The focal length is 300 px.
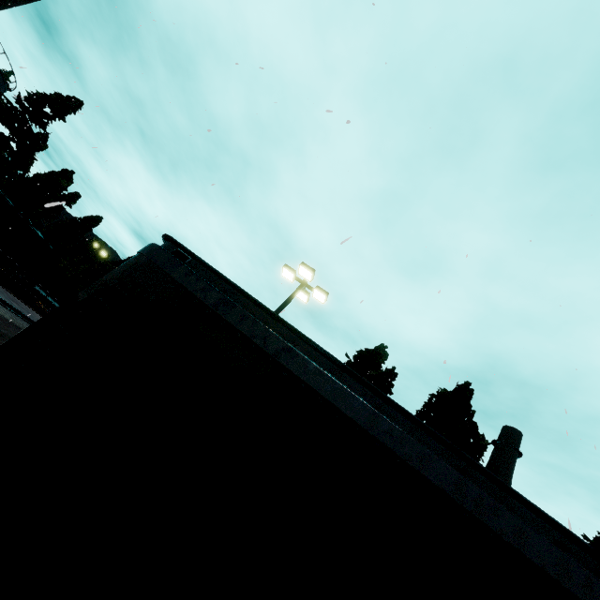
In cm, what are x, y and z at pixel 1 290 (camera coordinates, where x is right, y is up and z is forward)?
(-2376, 78, 2388)

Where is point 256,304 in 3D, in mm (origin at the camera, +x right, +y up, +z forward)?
(-254, -25, 1748)

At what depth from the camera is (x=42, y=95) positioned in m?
30.5

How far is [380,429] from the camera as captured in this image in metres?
1.41

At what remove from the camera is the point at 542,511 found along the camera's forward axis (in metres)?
1.29

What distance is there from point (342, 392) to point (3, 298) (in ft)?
95.5

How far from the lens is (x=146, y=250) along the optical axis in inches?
72.6

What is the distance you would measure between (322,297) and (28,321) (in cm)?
2423

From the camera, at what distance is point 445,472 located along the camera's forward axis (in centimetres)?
134

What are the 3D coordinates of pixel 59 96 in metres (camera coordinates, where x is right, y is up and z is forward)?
(-24.89, 21.10, 31.05)

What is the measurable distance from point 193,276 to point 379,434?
1311 millimetres

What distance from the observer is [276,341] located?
1595 millimetres

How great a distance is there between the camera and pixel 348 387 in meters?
1.55

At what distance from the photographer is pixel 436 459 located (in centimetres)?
136

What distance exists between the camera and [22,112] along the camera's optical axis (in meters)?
31.0
